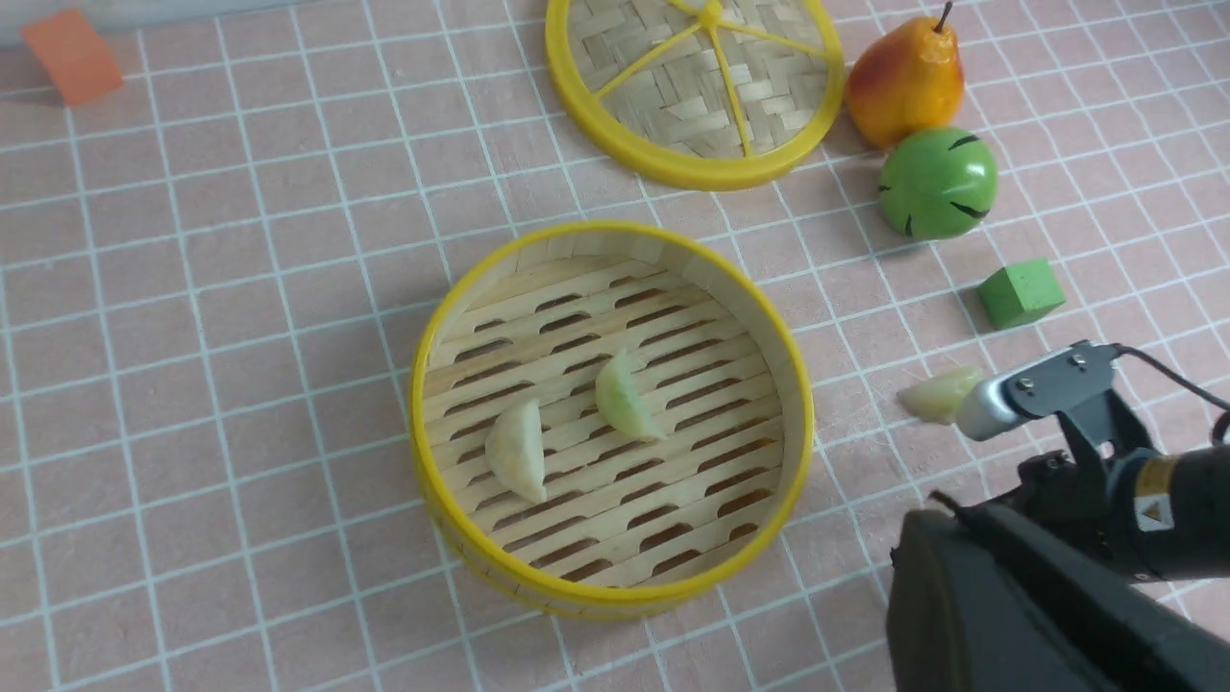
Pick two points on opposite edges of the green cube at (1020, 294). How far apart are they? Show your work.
True size ≈ 4.3 cm
Edge pixels: (1007, 265), (1033, 321)
Apparent size = sqrt((1033 - 1007)^2 + (321 - 265)^2) = 62 px
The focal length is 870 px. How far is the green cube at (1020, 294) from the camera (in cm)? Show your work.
Depth = focal length * true size / apparent size = 870 * 4.3 / 62 = 60.3 cm
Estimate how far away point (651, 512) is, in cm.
49.1
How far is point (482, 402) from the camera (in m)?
0.496
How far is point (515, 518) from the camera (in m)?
0.479
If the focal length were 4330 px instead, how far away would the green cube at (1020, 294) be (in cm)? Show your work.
Depth = focal length * true size / apparent size = 4330 * 4.3 / 62 = 300.3 cm
